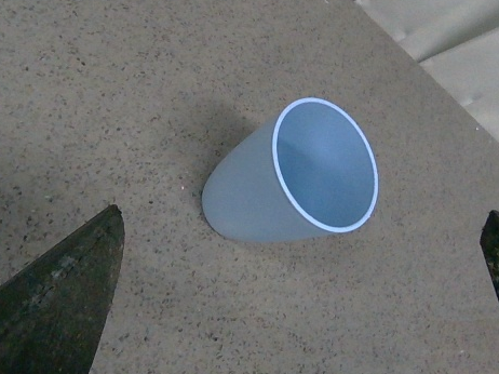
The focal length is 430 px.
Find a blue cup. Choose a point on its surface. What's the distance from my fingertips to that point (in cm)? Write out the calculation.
Where the fingertips would meet: pixel (304, 224), depth ≈ 10.2 cm
Blue cup: pixel (300, 179), depth ≈ 30.1 cm
Forward = object depth − fingertip depth = 30.1 − 10.2 = 19.9 cm
Right of the fingertips ≈ 1.7 cm
Down from the fingertips ≈ 0.5 cm
Distance = √(forward² + right² + down²) = √(19.9² + 1.7² + 0.5²) = 20.0 cm
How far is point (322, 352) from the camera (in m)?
0.320
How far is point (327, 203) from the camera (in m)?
0.274
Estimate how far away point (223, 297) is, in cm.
28.9
